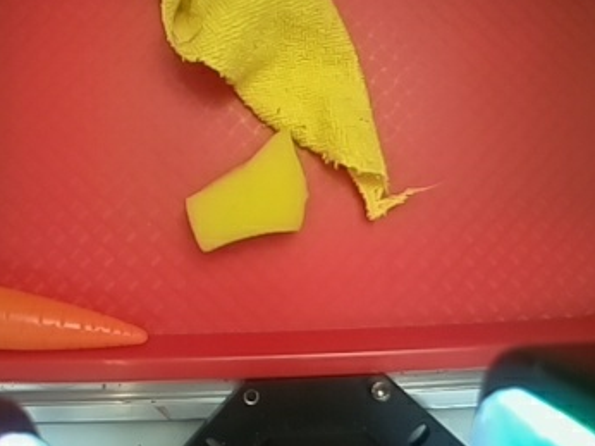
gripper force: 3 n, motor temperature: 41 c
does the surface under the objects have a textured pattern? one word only yes
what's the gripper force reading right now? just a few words 3 n
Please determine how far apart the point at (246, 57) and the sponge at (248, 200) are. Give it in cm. The distance is about 6.3 centimetres.
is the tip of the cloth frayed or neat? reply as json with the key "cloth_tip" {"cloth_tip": "frayed"}
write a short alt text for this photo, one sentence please a yellow cloth, a yellow angular chunk and the tip of an orange carrot-like object on a red surface.
